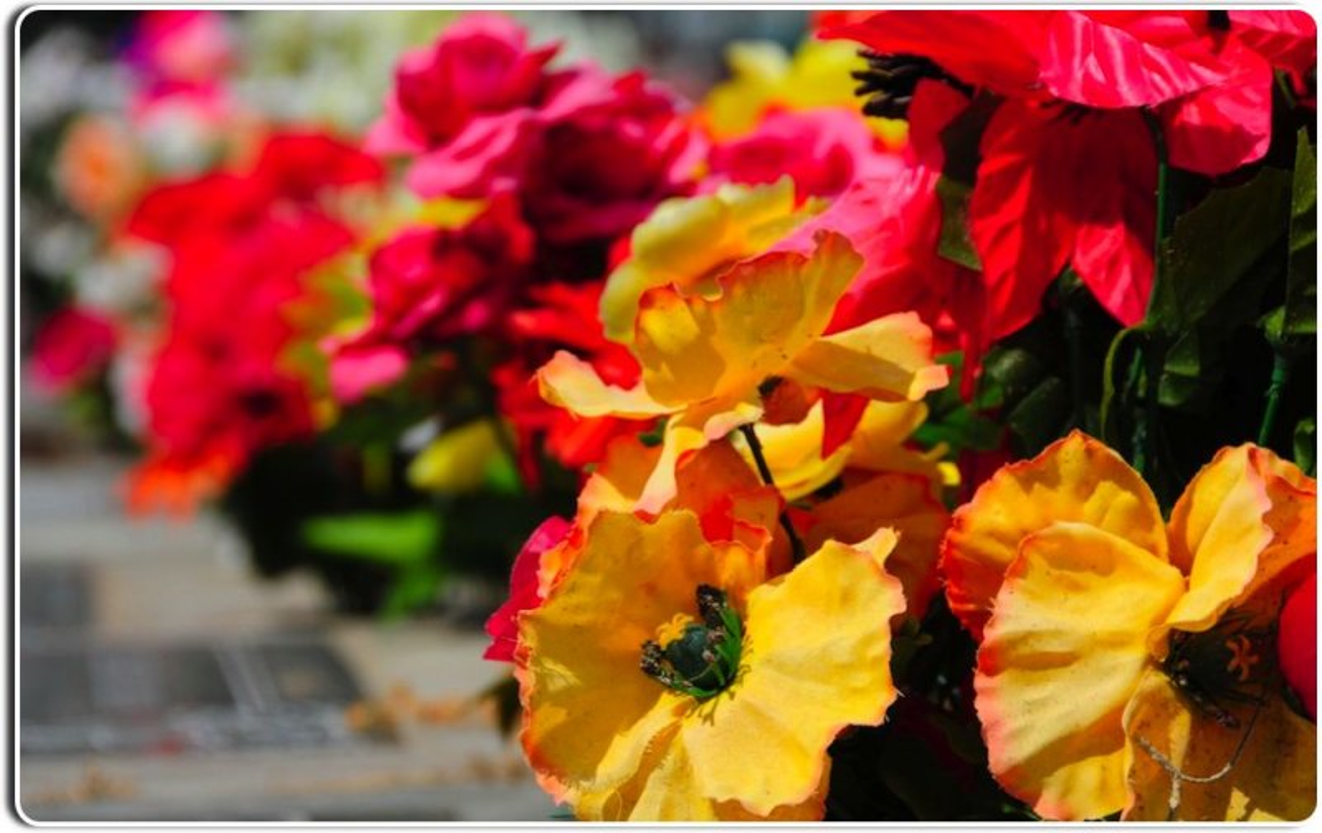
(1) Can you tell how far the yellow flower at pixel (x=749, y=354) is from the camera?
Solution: About 69.0 cm
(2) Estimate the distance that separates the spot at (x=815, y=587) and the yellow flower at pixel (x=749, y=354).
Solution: About 5.8 cm
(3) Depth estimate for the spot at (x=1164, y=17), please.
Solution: About 72.6 cm
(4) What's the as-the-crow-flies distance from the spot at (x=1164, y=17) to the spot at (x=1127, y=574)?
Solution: About 14.7 cm
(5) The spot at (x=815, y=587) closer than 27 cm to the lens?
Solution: No
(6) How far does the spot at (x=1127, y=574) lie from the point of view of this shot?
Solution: About 65.7 cm
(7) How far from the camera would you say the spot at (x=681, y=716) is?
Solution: About 67.9 cm
